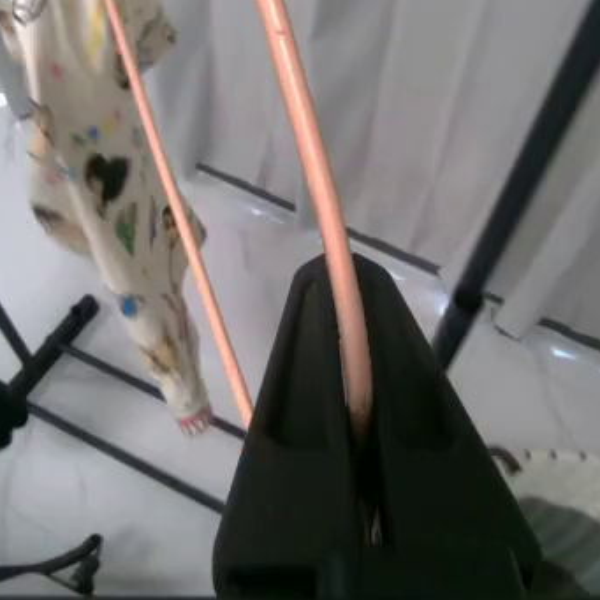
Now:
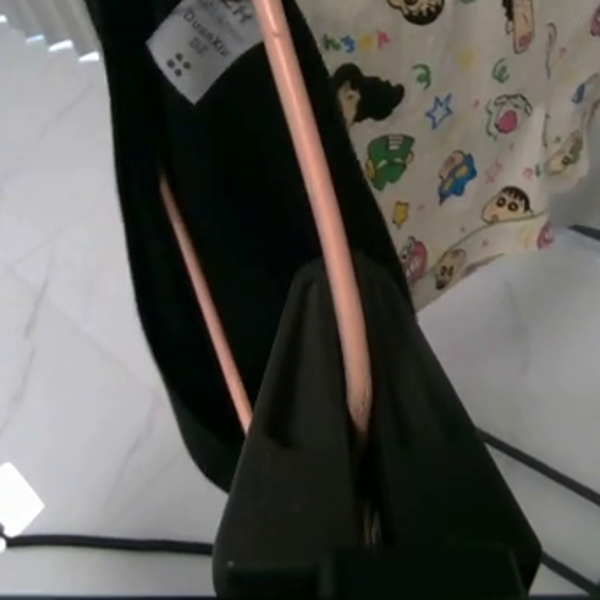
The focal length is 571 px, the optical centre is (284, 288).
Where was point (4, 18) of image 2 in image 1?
out of view
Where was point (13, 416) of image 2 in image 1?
out of view
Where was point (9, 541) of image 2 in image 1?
out of view
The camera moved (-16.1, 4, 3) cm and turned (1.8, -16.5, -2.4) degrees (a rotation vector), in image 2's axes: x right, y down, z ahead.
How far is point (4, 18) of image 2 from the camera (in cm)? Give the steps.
In image 1: out of view, so can't triangulate
Depth by eye ~ 245.9 cm
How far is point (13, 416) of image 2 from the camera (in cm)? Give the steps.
In image 1: out of view, so can't triangulate
Depth by eye ~ 126.1 cm
